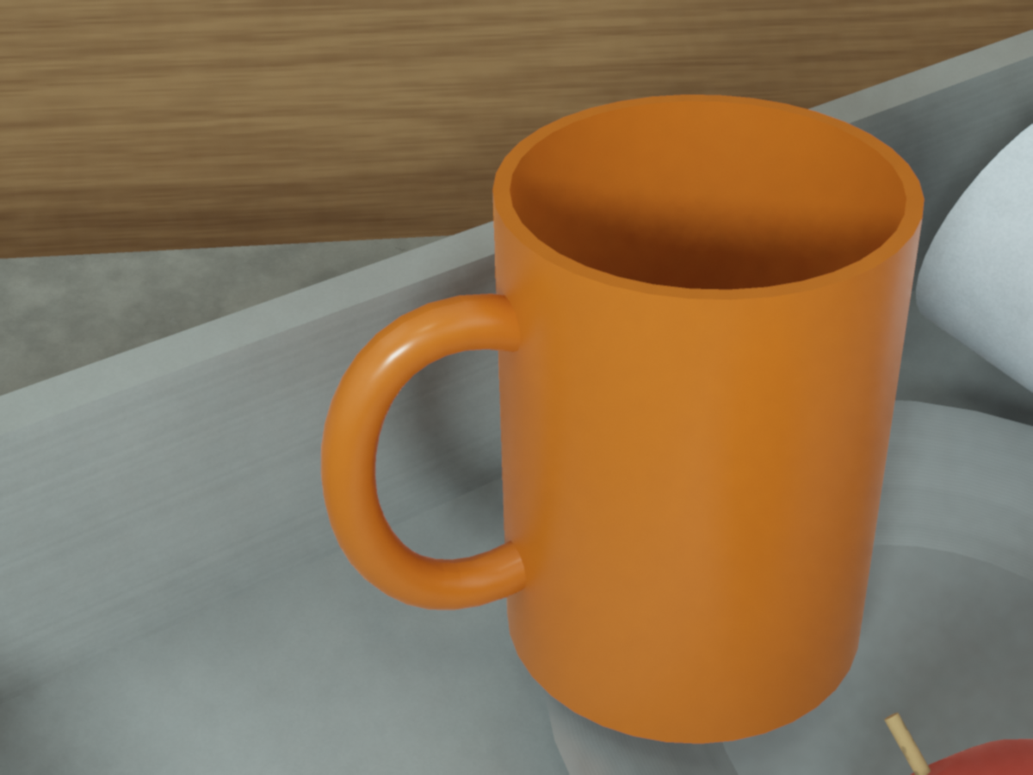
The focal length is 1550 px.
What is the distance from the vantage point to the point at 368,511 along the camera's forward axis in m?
0.282

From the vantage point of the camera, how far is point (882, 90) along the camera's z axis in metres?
0.412

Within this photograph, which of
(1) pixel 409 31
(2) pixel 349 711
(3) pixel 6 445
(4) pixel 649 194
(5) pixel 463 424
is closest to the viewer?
(3) pixel 6 445

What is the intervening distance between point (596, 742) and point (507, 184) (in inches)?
4.56

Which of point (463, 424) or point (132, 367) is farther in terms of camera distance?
point (463, 424)

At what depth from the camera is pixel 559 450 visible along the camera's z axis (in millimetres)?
275

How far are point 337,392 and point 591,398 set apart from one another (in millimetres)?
45

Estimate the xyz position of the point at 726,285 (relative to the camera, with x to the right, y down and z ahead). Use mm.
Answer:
(44, -21, 325)

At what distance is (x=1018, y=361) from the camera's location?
1.254ft

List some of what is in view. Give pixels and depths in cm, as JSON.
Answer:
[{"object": "mug", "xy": [668, 409], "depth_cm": 25.7}]

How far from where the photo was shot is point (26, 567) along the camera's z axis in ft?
1.030

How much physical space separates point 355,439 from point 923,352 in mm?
226

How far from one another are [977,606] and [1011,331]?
2.66 inches

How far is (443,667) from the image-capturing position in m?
0.346

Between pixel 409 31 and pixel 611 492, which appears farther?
pixel 409 31

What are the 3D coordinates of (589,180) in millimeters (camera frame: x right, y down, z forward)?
(14, -41, 306)

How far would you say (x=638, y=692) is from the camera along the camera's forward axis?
0.298 metres

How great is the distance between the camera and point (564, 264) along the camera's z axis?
253mm
